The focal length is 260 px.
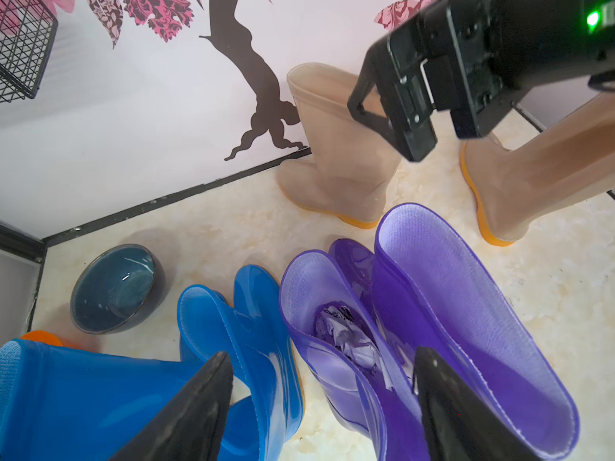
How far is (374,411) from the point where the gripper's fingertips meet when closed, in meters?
0.099

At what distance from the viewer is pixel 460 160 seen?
1.771 ft

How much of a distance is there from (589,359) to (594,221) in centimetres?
24.1

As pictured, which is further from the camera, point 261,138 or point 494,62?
point 261,138

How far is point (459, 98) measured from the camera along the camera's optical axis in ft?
0.424

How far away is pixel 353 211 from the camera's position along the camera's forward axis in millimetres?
469

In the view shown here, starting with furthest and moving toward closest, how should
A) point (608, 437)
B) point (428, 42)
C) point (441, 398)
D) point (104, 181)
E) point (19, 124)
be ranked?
point (104, 181) → point (19, 124) → point (608, 437) → point (428, 42) → point (441, 398)

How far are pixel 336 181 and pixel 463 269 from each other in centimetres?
25.1

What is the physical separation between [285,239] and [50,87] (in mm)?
425

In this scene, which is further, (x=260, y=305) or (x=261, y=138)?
(x=261, y=138)

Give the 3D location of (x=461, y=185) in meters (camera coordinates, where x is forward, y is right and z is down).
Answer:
(0.522, 0.324, -0.089)

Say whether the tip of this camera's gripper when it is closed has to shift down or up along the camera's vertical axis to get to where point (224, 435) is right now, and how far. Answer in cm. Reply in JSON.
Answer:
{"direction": "down", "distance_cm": 12.4}

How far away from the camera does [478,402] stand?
0.223ft

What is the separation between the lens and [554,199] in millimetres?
325

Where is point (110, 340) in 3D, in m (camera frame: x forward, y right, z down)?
(0.475, -0.343, 0.179)

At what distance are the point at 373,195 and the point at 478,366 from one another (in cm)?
27.4

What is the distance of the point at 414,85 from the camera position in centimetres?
13.4

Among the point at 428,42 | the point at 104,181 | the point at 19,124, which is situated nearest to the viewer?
the point at 428,42

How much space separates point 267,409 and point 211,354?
5.2 cm

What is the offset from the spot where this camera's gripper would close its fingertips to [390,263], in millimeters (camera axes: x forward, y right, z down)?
(96, 59, -24)

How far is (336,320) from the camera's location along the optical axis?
261 mm

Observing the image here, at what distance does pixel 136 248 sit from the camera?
0.475 metres

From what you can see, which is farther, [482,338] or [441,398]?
[482,338]

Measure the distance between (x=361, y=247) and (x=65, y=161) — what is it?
56.6cm

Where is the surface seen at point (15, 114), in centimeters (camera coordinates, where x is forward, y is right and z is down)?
(41.3, -45.0, -16.8)

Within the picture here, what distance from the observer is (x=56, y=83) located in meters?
0.399

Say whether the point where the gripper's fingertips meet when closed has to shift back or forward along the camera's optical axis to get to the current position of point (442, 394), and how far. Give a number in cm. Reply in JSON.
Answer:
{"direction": "back", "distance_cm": 2.2}
